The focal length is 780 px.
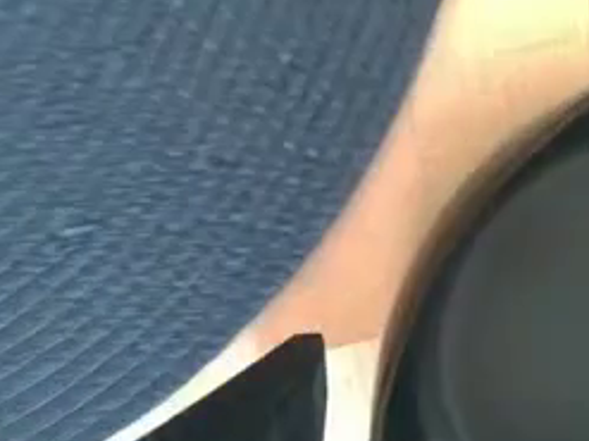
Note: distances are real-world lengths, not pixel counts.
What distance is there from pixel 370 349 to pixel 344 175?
37mm

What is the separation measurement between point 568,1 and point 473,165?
3.9cm

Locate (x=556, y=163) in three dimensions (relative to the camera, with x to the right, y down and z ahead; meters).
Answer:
(0.055, -0.012, 0.156)

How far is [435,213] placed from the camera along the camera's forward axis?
0.155 metres

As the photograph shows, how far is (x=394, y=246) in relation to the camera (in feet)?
0.510

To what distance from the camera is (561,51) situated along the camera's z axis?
152mm

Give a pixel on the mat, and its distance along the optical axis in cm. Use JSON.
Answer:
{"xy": [15, 115], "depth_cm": 14.8}

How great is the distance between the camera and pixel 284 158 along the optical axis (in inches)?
5.93

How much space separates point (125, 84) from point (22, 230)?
3.3 cm

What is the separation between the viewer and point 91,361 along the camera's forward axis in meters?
0.154

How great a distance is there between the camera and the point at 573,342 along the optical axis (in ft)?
0.536

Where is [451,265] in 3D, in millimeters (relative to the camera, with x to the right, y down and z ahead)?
(32, 9, 154)

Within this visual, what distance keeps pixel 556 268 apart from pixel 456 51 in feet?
0.168

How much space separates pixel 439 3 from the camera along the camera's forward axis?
0.149 m

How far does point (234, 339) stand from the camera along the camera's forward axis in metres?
0.156
